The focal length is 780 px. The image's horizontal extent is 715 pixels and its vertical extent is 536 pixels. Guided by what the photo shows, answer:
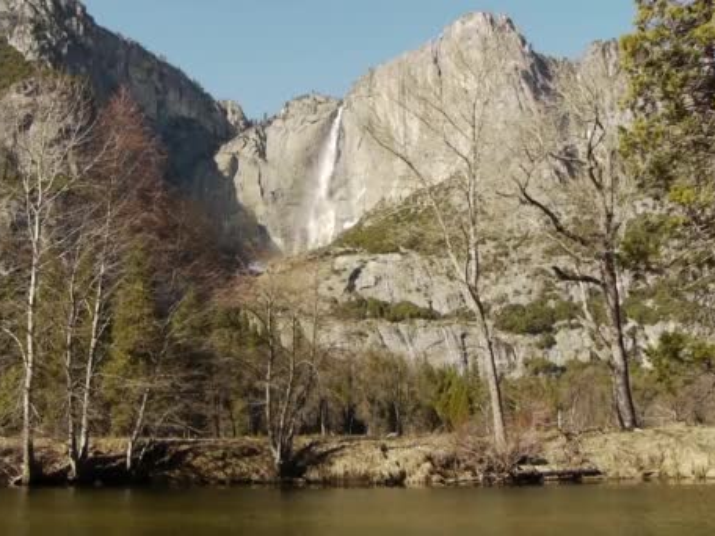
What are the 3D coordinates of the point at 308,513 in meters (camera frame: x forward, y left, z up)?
(13.61, 0.86, -4.27)

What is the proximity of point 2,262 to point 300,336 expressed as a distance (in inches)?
466

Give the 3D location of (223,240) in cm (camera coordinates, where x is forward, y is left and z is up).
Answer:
(3896, 672, 138)

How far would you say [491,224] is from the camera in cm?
2480

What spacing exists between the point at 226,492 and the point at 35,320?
730cm

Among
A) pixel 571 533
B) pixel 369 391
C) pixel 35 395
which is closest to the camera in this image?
pixel 571 533

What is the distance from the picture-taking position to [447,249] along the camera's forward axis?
24.9 meters

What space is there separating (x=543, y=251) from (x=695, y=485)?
12.0 metres

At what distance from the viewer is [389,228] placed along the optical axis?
29.5 metres

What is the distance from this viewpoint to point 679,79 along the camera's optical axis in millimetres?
17118

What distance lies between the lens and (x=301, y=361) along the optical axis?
24.5 meters

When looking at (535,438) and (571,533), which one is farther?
(535,438)

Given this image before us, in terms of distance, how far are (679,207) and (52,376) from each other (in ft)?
69.7

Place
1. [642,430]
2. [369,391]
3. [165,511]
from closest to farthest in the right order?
[165,511] < [642,430] < [369,391]

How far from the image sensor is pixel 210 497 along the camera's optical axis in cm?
1753

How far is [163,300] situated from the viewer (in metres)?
28.3

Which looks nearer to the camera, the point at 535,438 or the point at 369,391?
the point at 535,438

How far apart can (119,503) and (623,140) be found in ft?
44.2

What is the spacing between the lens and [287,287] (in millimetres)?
25932

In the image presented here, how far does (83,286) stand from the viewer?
78.2 ft

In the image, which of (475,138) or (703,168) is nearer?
(703,168)

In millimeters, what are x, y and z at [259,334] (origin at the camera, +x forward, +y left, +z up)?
(30642, 3859, -2620)

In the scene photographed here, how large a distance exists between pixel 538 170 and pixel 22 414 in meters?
17.2
